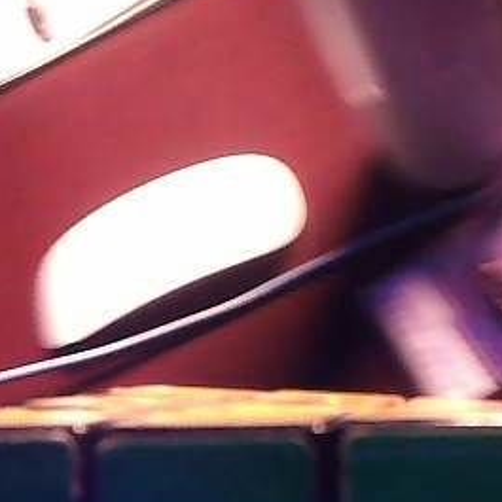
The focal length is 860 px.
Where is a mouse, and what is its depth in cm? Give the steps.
Pixel: (180, 241)
Edges: (35, 302), (302, 191)
Span in the image = sqrt((302 - 35)^2 + (302 - 191)^2) = 289 px
Physical span: about 12.6 cm
Distance = focal length * physical span / span in the image = 860 * 12.6 / 289 = 37.5 cm
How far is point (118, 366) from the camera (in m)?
0.334
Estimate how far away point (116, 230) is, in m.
0.357
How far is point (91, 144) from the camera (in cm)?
41.7
